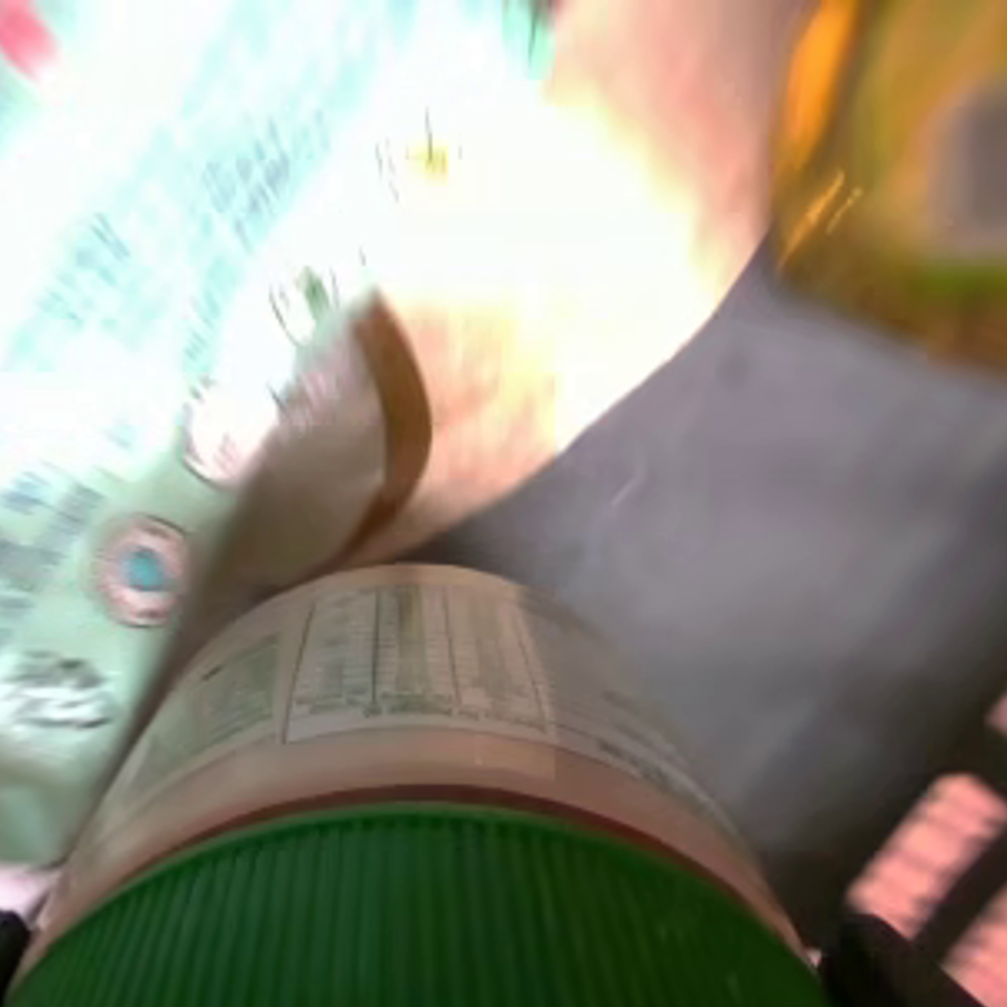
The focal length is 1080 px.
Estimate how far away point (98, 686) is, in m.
0.128
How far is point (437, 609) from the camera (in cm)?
10.4
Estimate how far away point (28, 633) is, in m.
0.125
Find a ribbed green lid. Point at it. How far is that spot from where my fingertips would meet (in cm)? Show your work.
Where the fingertips would meet: pixel (387, 982), depth ~ 9.5 cm
Ribbed green lid: pixel (420, 958), depth ~ 6.2 cm
Forward = object depth - fingertip depth = 6.2 - 9.5 = -3.3 cm
Right of the fingertips ~ 0.2 cm
Down from the fingertips ~ -1.3 cm
Straight-line distance = sqrt(forward**2 + right**2 + down**2) = sqrt((-3.3)**2 + 0.2**2 + (-1.3)**2) = 3.6 cm
